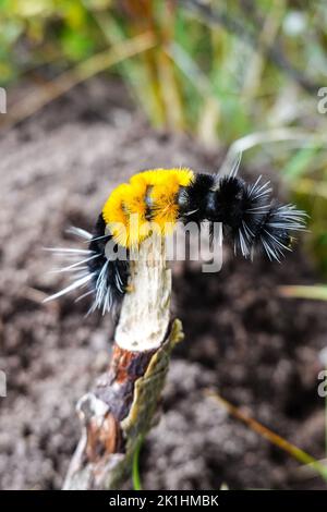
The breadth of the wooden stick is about 0.7 cm.
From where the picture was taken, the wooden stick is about 11.3 cm away.
